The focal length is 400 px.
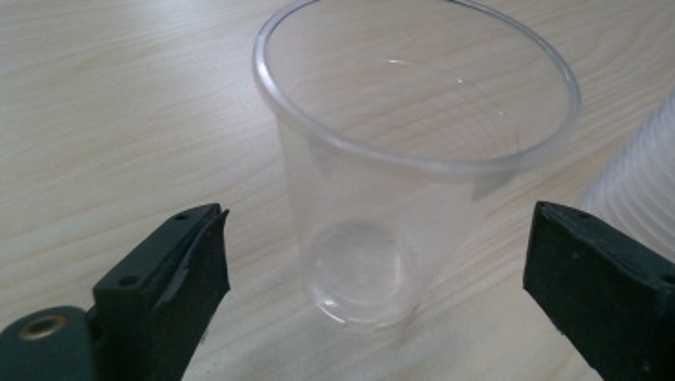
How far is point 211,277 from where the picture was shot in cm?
8.8

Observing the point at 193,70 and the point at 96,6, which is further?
the point at 96,6

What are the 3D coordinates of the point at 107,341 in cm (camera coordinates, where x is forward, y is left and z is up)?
(6.3, 3.7, -2.4)

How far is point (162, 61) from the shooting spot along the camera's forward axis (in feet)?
0.786

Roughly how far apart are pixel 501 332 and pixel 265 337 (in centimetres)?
8.7

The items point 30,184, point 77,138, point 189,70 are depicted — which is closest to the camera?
point 30,184

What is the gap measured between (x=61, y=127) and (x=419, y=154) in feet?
0.587

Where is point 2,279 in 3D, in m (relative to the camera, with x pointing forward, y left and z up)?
(0.144, 0.122, -0.033)

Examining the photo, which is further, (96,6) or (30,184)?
(96,6)

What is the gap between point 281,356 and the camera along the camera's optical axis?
0.135m

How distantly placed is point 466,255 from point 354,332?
60mm

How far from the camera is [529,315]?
0.152 metres

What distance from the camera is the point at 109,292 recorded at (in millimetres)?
63

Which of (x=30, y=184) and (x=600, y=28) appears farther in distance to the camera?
(x=600, y=28)

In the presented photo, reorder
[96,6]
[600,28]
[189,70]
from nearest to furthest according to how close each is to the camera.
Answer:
1. [189,70]
2. [96,6]
3. [600,28]

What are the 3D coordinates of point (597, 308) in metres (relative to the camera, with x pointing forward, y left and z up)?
(0.074, -0.049, -0.022)

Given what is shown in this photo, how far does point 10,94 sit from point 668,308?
0.907 ft

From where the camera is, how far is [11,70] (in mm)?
221

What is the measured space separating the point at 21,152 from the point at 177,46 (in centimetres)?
10.9

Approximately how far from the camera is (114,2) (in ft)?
0.918

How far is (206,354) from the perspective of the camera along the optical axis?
0.133 m

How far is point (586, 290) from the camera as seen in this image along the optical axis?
0.251ft
